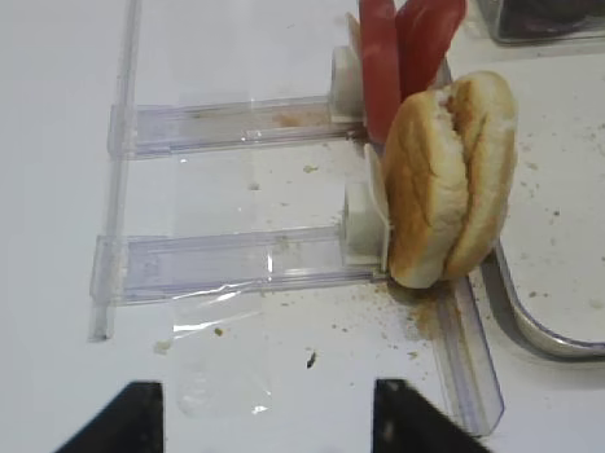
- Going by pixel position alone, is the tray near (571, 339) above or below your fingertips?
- above
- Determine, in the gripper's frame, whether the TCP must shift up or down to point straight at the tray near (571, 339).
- down
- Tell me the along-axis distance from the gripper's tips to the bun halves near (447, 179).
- about 0.143 m
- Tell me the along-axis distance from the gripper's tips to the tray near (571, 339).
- about 0.159 m
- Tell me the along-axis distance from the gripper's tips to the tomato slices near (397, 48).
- about 0.233 m
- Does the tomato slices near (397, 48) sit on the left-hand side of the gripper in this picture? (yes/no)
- no
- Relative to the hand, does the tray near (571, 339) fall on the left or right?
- right
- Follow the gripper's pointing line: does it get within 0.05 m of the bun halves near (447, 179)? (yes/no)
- no
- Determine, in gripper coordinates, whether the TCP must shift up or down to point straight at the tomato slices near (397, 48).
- up
